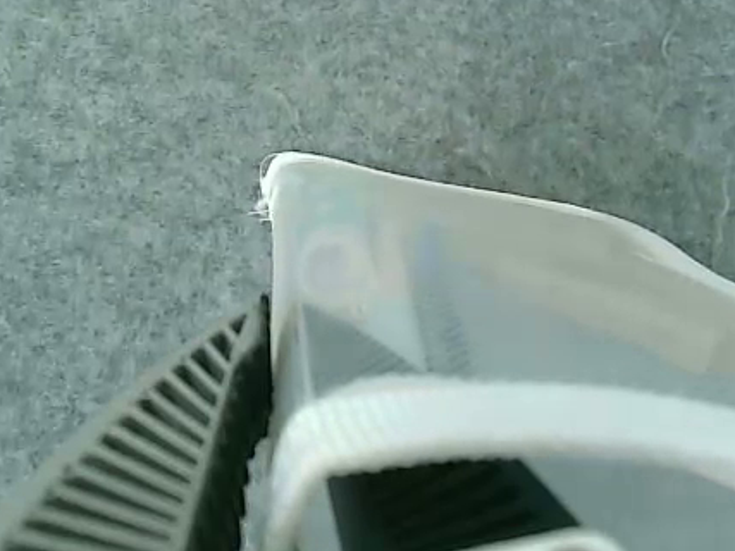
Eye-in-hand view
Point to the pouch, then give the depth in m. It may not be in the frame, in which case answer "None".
x=565, y=305, 0.25 m
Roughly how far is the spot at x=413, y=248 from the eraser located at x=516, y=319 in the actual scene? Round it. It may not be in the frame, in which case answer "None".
None
